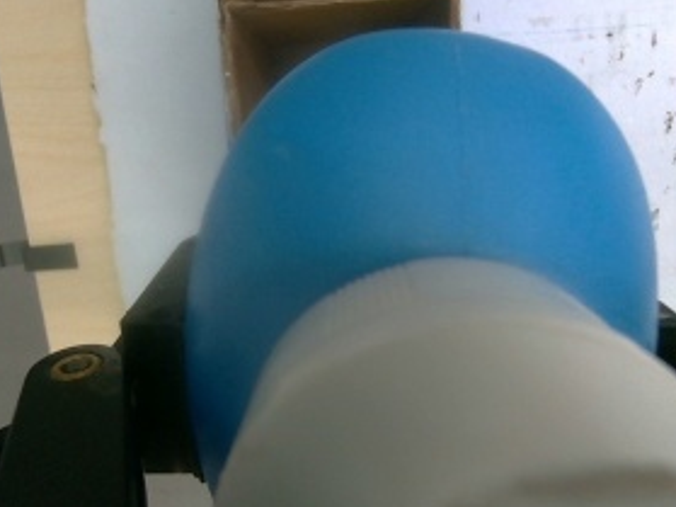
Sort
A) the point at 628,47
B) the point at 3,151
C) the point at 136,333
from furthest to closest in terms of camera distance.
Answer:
the point at 3,151
the point at 628,47
the point at 136,333

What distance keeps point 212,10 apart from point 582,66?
0.268 meters

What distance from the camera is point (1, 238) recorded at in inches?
43.18

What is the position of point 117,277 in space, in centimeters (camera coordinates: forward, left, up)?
(43.0, 18.3, -2.0)

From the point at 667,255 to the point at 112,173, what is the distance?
434 millimetres

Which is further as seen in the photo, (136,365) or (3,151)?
(3,151)

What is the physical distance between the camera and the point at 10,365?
1162 mm

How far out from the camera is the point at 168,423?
0.310 ft

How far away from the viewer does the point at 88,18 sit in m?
0.374

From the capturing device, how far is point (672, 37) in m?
0.370

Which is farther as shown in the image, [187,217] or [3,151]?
[3,151]

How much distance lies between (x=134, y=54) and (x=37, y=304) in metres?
0.940

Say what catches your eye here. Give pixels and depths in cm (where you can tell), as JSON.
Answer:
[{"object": "box", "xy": [333, 10], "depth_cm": 22.8}, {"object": "blue bottle", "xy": [427, 175]}]

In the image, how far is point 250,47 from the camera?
0.862 feet

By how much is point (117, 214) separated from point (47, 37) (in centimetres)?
14.1

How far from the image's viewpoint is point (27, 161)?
409mm

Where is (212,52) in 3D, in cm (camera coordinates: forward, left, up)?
(37.8, 9.2, 14.7)

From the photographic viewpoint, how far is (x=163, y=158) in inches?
15.68
